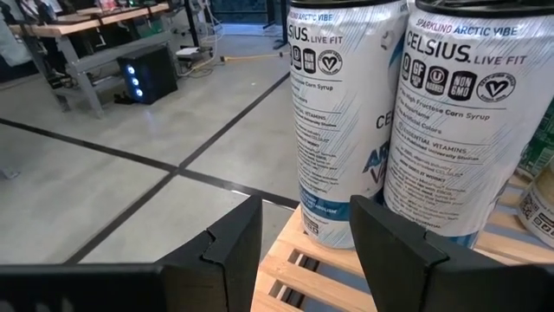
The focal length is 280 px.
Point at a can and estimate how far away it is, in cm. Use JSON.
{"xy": [344, 33], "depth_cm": 11.3}
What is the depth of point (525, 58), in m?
0.090
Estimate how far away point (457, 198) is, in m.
0.131
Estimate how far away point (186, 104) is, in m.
2.727
